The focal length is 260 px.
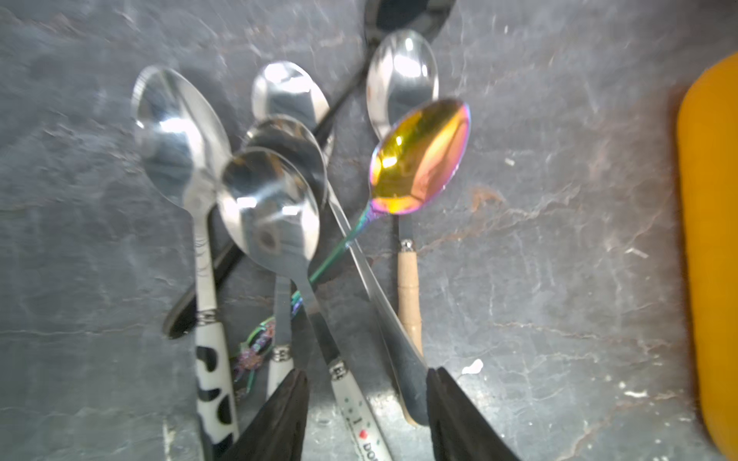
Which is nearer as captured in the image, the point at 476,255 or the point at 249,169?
the point at 249,169

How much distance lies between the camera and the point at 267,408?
0.072 meters

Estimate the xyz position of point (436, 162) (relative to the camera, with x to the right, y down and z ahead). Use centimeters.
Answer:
(2.9, -2.7, 10.7)

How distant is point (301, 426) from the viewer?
8.6cm

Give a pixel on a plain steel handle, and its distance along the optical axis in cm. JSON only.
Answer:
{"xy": [376, 294], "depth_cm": 12.9}

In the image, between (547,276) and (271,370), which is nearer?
(271,370)

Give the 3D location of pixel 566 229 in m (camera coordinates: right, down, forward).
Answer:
(0.113, -0.002, 0.146)

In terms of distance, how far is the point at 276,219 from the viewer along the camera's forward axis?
0.102 metres

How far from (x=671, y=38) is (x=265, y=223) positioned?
26.4 centimetres

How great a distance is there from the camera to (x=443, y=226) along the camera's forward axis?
0.447 ft

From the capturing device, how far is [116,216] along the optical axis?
117 mm

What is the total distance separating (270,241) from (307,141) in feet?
0.137

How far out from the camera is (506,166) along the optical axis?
0.470 feet

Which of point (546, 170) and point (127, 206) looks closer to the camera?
point (127, 206)

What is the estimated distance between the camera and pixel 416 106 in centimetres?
12.3

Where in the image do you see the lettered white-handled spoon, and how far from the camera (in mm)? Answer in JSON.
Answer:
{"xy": [271, 215], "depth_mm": 101}

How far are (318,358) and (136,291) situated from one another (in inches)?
3.44

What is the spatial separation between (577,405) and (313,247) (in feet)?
0.537

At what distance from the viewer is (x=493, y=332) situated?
137 millimetres
